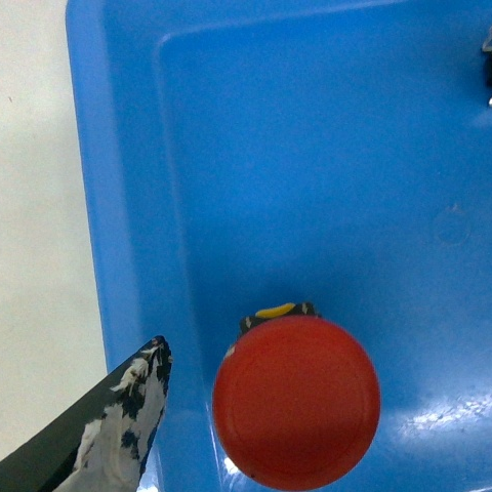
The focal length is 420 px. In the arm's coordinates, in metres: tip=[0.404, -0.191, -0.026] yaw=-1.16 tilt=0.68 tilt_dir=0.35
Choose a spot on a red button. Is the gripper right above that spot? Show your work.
Red button: at (296, 403)
Going straight down, the gripper lands at: (344, 350)
Gap right in the picture ~ -0.012 m
Gap up in the picture ~ -0.011 m
Picture right, in the arm's axes = (cos(yaw), sin(yaw)) = (cos(-1.16), sin(-1.16)) = (0.399, -0.917)
Picture up, in the arm's axes = (-sin(yaw), cos(yaw)) = (0.917, 0.399)
Move = gap right * picture right + gap up * picture up = -0.012 * (0.399, -0.917) + (-0.011) * (0.917, 0.399) = (-0.015, 0.007) m
Target = tip + move = (0.404, -0.191) + (-0.015, 0.007) = (0.389, -0.184) m
Distance to move = sqrt((-0.015)**2 + 0.007**2) = 0.017 m
Lined up (within 0.02 m)? 0.017 < 0.02, so yes
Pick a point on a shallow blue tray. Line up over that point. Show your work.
Shallow blue tray: at (309, 154)
Going straight down, the gripper lands at: (344, 350)
Gap right in the picture ~ -0.004 m
Gap up in the picture ~ 0.078 m
Picture right, in the arm's axes = (cos(yaw), sin(yaw)) = (cos(-1.16), sin(-1.16)) = (0.399, -0.917)
Picture up, in the arm's axes = (-sin(yaw), cos(yaw)) = (0.917, 0.399)
Move = gap right * picture right + gap up * picture up = -0.004 * (0.399, -0.917) + 0.078 * (0.917, 0.399) = (0.070, 0.035) m
Target = tip + move = (0.404, -0.191) + (0.070, 0.035) = (0.474, -0.156) m
Distance to move = sqrt(0.070**2 + 0.035**2) = 0.078 m
Lined up already (within 0.02 m)? 0.078 >= 0.02, so no
